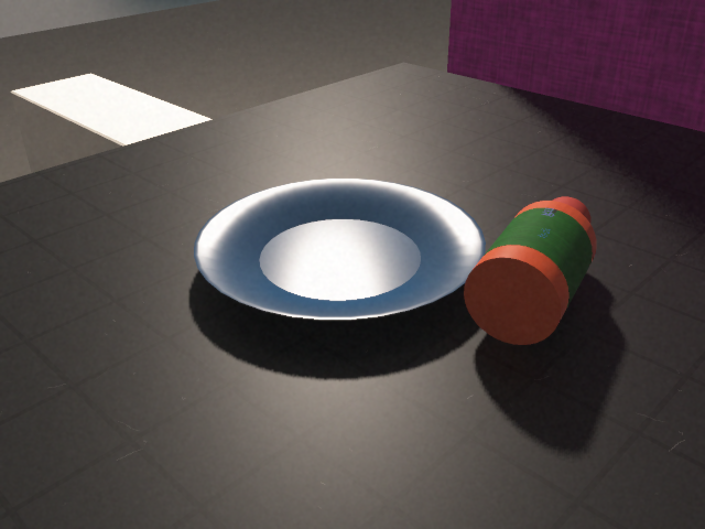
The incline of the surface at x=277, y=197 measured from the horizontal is 19°.
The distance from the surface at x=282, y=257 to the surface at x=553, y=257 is 7 inches.
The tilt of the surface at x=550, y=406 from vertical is 90°.
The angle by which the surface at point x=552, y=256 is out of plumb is 58°.
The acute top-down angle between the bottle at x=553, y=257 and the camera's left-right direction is 60°.
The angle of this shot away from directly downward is 59°.
